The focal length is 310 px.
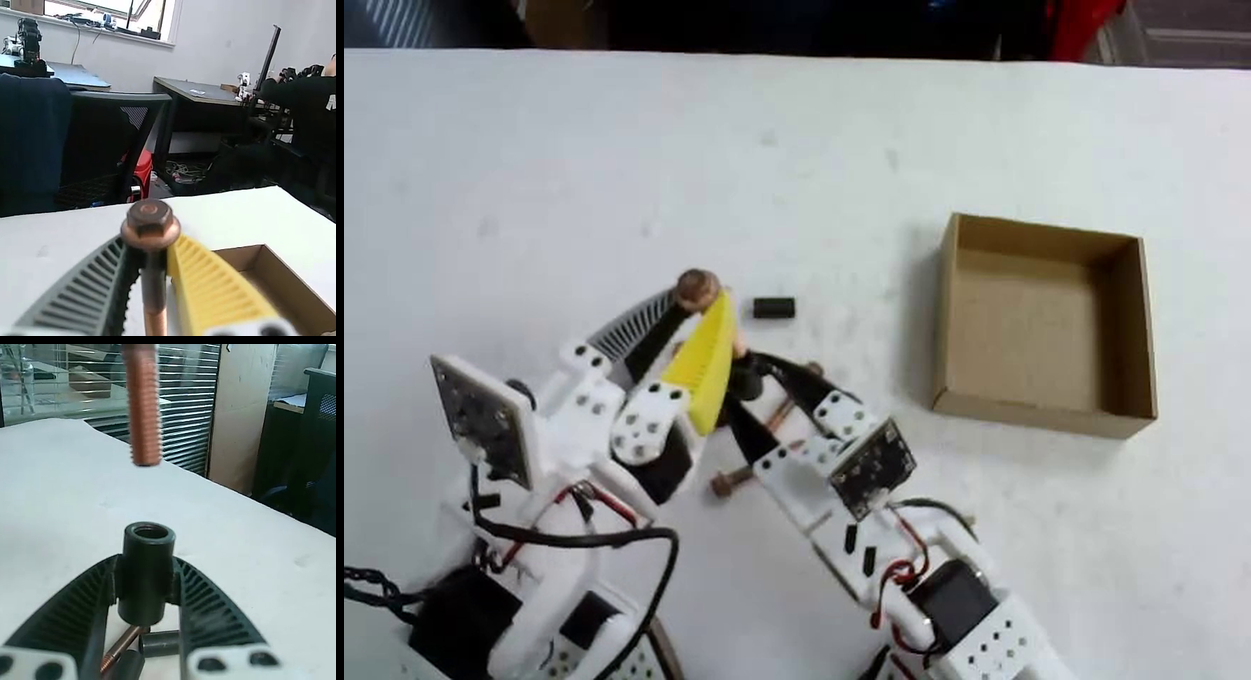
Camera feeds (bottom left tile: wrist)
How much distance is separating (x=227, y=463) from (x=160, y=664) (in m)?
1.801

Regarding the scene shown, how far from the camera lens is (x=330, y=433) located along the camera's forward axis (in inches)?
24.31

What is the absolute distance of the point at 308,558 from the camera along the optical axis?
0.389 m

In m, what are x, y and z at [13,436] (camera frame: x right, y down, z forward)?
(-0.305, -0.150, 0.614)

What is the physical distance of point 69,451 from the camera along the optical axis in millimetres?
584

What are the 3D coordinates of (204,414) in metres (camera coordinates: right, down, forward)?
(0.186, -0.492, 1.614)

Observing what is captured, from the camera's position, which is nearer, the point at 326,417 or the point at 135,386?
the point at 135,386

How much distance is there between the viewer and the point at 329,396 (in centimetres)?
59.9

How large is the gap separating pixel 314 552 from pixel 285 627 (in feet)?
0.475

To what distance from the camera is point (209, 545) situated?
384 mm

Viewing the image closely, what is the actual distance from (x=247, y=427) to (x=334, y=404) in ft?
4.631

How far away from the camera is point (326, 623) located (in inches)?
11.80

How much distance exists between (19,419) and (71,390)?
19.9cm

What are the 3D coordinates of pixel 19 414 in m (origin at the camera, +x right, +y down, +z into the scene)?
(-0.413, -0.269, 0.865)

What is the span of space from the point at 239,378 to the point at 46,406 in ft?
3.776

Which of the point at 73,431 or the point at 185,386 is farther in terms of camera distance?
the point at 185,386

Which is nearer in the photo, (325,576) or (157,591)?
(157,591)

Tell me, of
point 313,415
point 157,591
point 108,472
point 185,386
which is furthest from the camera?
point 185,386

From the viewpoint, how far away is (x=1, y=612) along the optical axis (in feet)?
0.842

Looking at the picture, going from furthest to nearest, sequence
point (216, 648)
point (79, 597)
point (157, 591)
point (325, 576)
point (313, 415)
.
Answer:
point (313, 415) → point (325, 576) → point (157, 591) → point (79, 597) → point (216, 648)

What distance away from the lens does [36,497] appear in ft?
1.392

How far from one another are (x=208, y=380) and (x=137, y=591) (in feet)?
5.140

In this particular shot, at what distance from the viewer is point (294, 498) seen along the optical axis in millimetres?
734
